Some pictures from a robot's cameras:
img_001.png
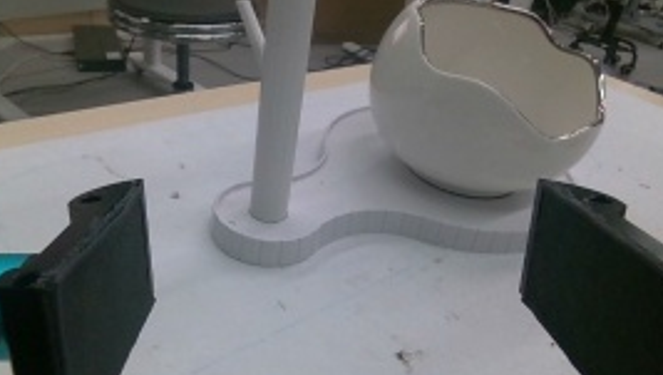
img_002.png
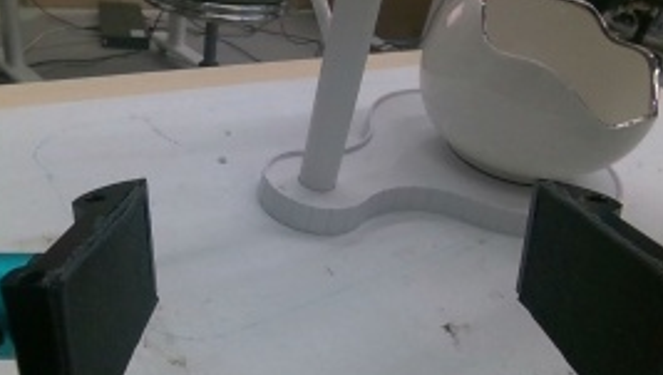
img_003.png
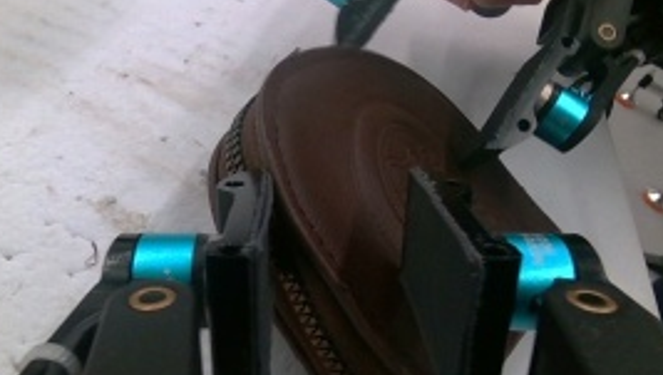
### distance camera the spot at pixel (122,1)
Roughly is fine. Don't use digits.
two hundred three millimetres

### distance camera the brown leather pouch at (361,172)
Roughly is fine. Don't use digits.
one hundred eighteen millimetres

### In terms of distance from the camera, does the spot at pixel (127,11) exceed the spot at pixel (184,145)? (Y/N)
Y

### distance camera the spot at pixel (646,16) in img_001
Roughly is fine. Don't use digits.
four thousand fifty-one millimetres

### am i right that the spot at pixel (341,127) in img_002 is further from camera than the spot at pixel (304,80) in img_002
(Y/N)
N

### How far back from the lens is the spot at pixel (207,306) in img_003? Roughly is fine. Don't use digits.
seventy-five millimetres

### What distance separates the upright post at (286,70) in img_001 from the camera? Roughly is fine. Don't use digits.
two hundred thirty-four millimetres

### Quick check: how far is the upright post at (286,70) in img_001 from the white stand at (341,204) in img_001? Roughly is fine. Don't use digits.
ninety millimetres

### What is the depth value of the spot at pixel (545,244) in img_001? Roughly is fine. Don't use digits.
one hundred one millimetres

